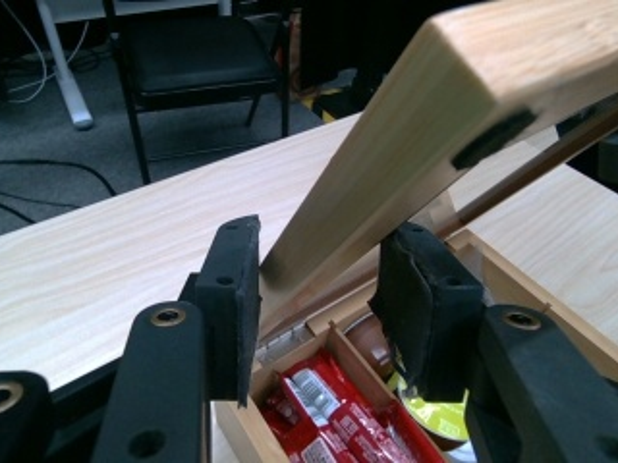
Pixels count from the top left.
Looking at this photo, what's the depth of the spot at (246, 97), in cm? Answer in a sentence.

In camera coordinates, the spot at (246, 97) has a depth of 113.1 centimetres.

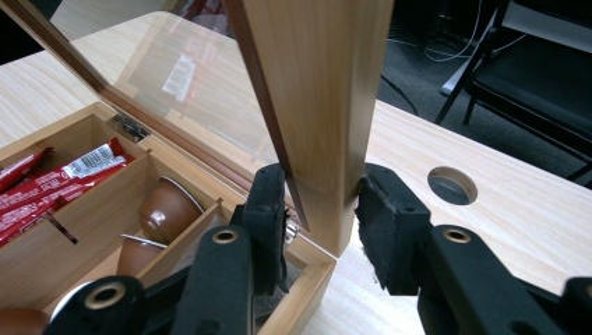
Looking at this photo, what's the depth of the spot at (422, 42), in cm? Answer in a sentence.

In camera coordinates, the spot at (422, 42) has a depth of 157.4 centimetres.

